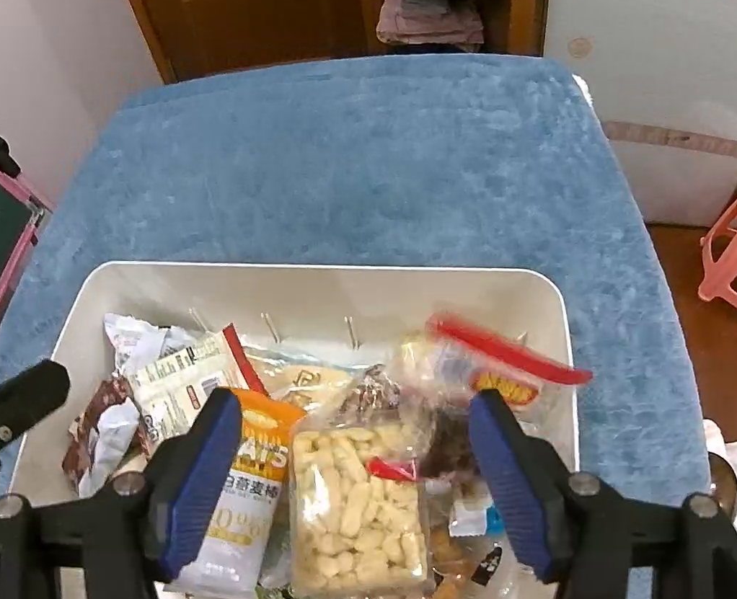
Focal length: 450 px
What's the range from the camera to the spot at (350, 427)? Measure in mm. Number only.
219
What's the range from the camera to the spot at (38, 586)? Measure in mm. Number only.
49
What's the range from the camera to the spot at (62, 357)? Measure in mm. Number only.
245
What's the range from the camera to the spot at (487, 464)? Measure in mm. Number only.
99
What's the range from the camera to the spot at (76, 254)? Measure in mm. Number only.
408
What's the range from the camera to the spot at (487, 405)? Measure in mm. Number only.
106
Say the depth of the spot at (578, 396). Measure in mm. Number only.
277
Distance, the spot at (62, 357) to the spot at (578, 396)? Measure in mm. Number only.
355
